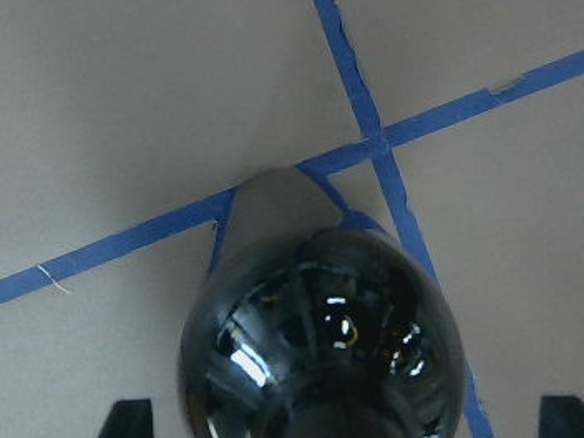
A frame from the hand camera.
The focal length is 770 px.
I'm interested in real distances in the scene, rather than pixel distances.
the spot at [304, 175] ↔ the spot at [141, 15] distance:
98 millimetres
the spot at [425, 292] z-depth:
198 millimetres
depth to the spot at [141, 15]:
321 millimetres
